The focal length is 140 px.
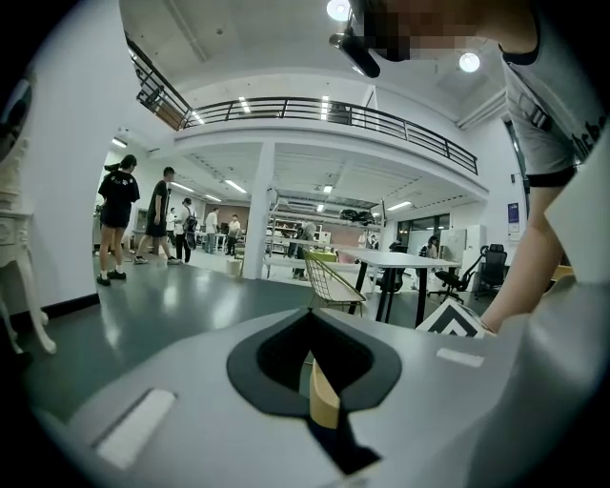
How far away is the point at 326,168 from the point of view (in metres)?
3.221

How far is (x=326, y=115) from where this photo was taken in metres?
2.264

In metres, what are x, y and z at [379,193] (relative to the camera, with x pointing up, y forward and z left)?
(1.516, 4.146, -2.287)

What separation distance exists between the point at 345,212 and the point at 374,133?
57.17 inches

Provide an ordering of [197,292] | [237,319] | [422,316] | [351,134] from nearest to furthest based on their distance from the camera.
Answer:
[422,316] < [237,319] < [197,292] < [351,134]

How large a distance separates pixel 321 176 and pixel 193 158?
11.008ft

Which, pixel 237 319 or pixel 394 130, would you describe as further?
pixel 394 130

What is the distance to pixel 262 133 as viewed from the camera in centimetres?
202.2

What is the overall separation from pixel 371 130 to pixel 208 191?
5.977m

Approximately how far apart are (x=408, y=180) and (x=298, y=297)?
3.736 metres

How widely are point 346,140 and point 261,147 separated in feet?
4.703

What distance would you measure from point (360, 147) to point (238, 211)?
5105mm

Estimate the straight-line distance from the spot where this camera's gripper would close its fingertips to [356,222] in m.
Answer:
2.232

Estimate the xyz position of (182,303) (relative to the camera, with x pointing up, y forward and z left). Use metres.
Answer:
(-0.610, 1.082, 1.211)

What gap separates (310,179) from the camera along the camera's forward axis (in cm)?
396.9

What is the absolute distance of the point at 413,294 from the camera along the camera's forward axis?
2200 millimetres

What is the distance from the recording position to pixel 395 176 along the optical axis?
304.7 cm

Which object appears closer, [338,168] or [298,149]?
[298,149]

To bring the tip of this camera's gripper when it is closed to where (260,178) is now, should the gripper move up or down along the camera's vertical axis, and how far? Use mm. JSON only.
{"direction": "up", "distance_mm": 1010}

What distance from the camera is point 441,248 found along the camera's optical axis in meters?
3.480

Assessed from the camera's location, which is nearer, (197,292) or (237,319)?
(237,319)

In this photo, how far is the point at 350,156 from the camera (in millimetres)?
2220

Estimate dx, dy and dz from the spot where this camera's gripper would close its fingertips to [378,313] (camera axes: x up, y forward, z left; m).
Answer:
(-0.379, 0.652, -0.422)

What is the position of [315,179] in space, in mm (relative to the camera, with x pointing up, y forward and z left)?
(1754, 3925, -252)

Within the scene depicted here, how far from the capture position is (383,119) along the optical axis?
7.323 ft

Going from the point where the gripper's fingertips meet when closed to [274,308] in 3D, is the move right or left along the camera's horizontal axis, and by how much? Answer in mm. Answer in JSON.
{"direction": "left", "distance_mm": 351}

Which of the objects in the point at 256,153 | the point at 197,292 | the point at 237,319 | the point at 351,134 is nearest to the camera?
the point at 237,319
